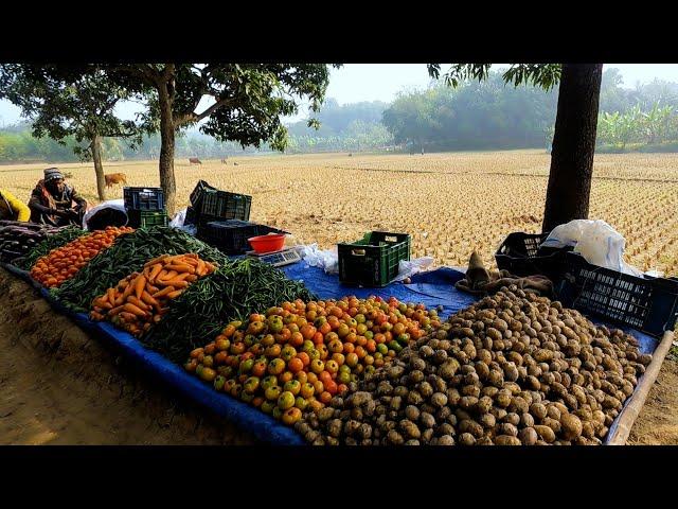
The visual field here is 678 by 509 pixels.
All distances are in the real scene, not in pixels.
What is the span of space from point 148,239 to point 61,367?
1.67m

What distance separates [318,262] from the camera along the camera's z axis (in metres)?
6.39

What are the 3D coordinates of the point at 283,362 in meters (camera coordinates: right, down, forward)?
(-0.37, 0.72, 2.98)

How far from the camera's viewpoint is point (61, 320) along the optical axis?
16.7 ft

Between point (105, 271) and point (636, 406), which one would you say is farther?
point (105, 271)

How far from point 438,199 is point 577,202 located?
13.2 metres

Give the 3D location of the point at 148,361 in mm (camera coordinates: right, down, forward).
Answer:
(-1549, 867, 3631)

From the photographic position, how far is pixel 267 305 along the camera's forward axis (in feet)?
13.3

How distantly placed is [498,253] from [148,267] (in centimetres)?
391

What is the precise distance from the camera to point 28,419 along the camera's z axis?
12.3 ft

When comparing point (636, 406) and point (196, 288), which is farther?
point (196, 288)

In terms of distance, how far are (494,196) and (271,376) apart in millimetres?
18186

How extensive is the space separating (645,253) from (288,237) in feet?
23.5

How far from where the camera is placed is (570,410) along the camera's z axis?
9.16 ft

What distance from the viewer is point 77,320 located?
15.7 ft

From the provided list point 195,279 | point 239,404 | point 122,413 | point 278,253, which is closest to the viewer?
point 239,404

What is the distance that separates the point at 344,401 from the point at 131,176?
4023 cm

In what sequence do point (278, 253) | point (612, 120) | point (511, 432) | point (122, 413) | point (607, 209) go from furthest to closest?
point (612, 120), point (607, 209), point (278, 253), point (122, 413), point (511, 432)

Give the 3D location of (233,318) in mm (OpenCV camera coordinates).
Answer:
(-910, 553, 3848)

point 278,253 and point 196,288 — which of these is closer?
point 196,288

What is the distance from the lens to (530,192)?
20.7 meters

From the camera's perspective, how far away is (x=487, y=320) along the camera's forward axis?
318 cm

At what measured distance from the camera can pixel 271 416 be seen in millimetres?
2809
